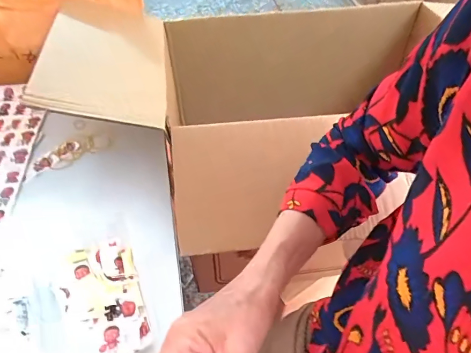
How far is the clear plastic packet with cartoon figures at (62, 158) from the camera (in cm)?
59.1
